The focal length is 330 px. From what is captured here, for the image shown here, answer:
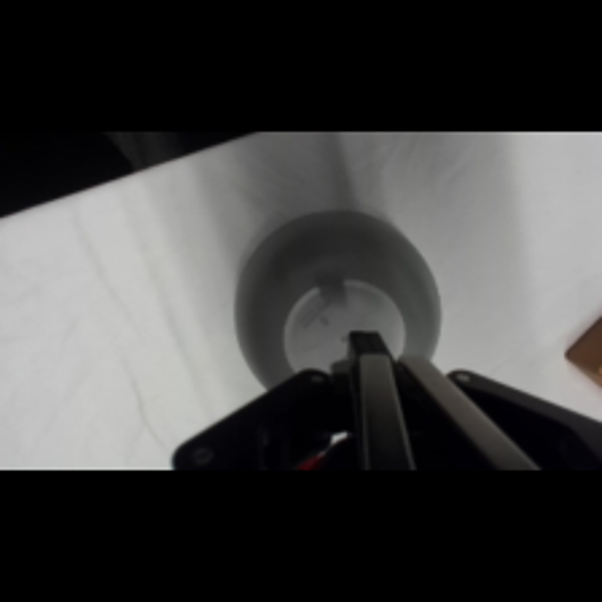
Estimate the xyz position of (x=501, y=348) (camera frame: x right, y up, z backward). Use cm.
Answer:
(17.9, -3.9, -29.3)

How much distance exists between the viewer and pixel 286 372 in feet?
0.772

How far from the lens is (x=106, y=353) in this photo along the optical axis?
291 millimetres

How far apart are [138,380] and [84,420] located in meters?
0.068

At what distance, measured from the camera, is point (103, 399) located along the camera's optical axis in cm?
30.1

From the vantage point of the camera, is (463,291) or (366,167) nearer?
(366,167)

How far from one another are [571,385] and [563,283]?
0.099 meters

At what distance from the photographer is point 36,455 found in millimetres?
313

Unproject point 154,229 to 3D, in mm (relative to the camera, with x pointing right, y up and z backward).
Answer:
(-122, 62, -268)

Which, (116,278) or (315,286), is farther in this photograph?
(116,278)

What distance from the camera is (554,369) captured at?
0.297 meters

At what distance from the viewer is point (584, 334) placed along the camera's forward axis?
0.948 feet

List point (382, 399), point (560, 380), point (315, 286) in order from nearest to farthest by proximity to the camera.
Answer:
point (382, 399)
point (315, 286)
point (560, 380)

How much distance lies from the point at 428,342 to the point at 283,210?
15.4 centimetres

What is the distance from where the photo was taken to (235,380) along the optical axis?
298 millimetres

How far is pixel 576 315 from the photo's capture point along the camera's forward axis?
286 mm

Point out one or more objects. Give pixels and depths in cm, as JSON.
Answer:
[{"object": "bowl", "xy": [337, 310], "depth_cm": 21.9}]

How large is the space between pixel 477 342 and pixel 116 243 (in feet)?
1.060
